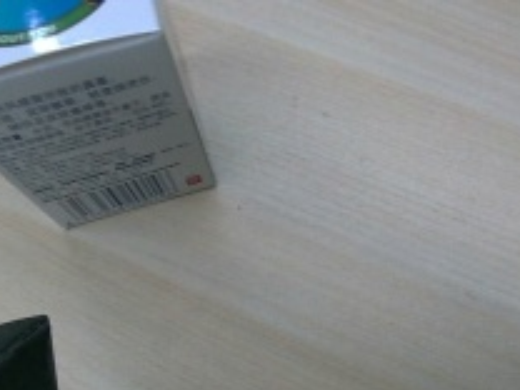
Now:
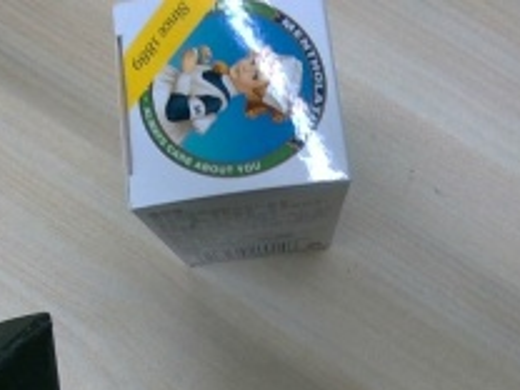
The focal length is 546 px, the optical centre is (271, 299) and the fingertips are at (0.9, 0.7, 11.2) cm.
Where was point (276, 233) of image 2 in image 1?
[132, 154]
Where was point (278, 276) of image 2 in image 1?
[165, 225]
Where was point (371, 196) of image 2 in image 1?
[253, 128]
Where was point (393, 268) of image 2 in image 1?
[288, 198]
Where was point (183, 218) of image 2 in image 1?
out of view
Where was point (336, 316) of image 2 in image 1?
[232, 257]
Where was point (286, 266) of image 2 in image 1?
[172, 213]
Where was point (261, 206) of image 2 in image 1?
[78, 89]
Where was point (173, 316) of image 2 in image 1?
[53, 285]
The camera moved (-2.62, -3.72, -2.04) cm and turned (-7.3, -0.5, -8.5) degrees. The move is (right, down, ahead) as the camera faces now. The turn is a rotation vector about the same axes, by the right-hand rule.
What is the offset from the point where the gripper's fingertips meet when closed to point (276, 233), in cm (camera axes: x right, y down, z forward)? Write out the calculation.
In image 1: (132, 154)
Lens distortion: small
With the camera's turn undone = (132, 154) rotated by (7.3, 0.5, 8.5) degrees = (160, 57)
Shift in y = 57 - 233 = -176 px
Pixels from centre = 57 - 299 = -242 px
Depth = (focal length * move down - pixels from centre * move ahead) / shift = (546 * (-3.72) - (-242) * (-2.04)) / (-176) = (-2031.12 - 493.68) / (-176) = -2524.8 / (-176) = 14.3 cm
Right of the camera = (x - centre x) * depth / focal length = (276 - 271) * 14.3 / 546 = 0.1 cm
Down from the camera = (y - centre y) * depth / focal length = (233 - 299) * 14.3 / 546 = -1.7 cm
From the fingertips = (right, down, depth) - fingertips = (0.1, -1.7, 14.3) - (0.9, 0.7, 11.2) = (-0.8, -2.4, 3.1) cm
Is that point where the fingertips would close? no
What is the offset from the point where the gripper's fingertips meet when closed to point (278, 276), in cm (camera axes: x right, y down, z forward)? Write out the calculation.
In image 1: (165, 225)
Lens distortion: small
With the camera's turn undone = (165, 225) rotated by (7.3, 0.5, 8.5) degrees = (185, 138)
Shift in y = 138 - 276 = -138 px
Pixels from centre = 138 - 299 = -161 px
Depth = (focal length * move down - pixels from centre * move ahead) / shift = (546 * (-3.72) - (-161) * (-2.04)) / (-138) = (-2031.12 - 328.44) / (-138) = -2359.56 / (-138) = 17.1 cm
Right of the camera = (x - centre x) * depth / focal length = (278 - 271) * 17.1 / 546 = 0.2 cm
Down from the camera = (y - centre y) * depth / focal length = (276 - 299) * 17.1 / 546 = -0.7 cm
From the fingertips = (right, down, depth) - fingertips = (0.2, -0.7, 17.1) - (0.9, 0.7, 11.2) = (-0.7, -1.4, 5.9) cm
Is that point where the fingertips would close? no
